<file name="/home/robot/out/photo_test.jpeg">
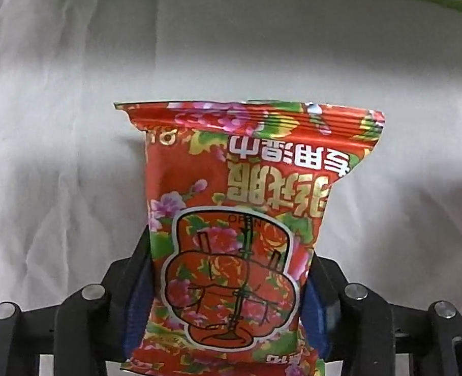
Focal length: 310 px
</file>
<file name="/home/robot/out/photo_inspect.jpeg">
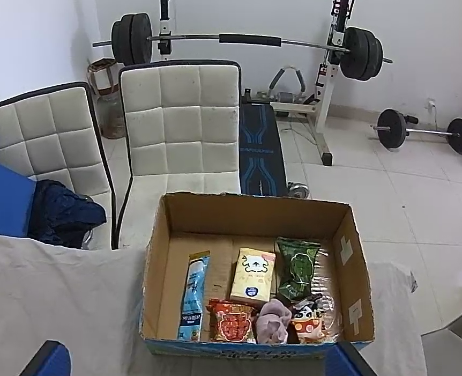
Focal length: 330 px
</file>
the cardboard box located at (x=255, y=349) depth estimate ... 15.9 inches
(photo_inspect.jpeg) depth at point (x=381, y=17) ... 70.5 inches
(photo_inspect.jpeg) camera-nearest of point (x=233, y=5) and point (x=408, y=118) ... point (x=233, y=5)
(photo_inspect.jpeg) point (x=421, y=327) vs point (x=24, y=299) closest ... point (x=24, y=299)
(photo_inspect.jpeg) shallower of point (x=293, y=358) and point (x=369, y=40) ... point (x=293, y=358)
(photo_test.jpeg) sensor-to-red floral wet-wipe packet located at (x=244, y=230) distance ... 3.4 inches
